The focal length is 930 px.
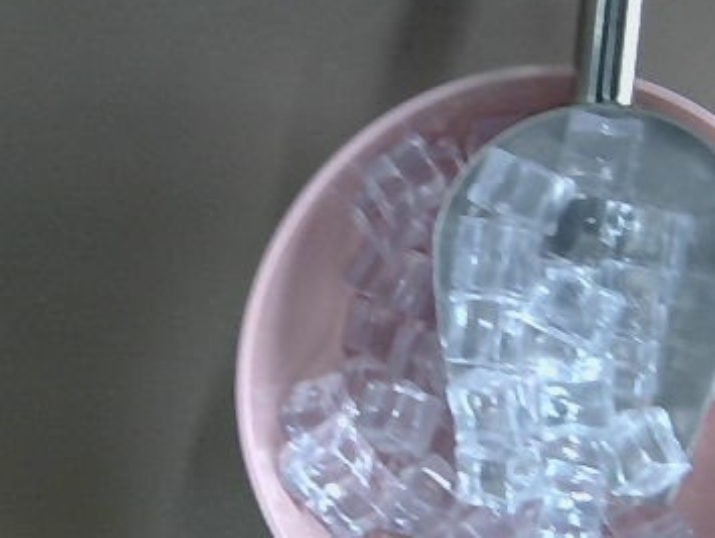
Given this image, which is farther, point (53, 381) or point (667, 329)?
point (53, 381)

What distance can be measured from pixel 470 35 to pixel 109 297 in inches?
7.18

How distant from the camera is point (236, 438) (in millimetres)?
377

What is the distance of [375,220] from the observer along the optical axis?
13.10 inches

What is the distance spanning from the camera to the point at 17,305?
366 mm

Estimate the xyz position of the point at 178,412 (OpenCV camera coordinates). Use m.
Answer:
(-0.072, 0.057, 0.374)

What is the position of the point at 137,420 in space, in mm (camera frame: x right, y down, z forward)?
(-87, 60, 372)

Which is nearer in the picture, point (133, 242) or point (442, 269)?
point (442, 269)

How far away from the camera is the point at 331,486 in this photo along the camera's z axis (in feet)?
1.043

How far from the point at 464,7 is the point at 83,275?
190 mm

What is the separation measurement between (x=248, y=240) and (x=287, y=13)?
94 mm

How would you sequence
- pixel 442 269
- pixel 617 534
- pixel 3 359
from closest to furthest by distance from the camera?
pixel 442 269
pixel 617 534
pixel 3 359

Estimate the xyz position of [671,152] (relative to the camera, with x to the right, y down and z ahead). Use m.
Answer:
(0.103, -0.038, 0.303)

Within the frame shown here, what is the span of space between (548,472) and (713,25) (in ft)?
0.718

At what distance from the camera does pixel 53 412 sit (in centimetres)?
36.8

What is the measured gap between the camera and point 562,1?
394 mm

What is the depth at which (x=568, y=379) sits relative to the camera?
11.87 inches

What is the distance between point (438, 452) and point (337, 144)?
133 millimetres

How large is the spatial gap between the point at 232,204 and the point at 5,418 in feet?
0.399

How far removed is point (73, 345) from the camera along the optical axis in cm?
36.9

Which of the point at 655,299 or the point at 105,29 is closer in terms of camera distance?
the point at 655,299

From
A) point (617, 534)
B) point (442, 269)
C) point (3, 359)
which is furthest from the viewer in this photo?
point (3, 359)

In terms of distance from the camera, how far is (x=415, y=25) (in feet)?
1.266
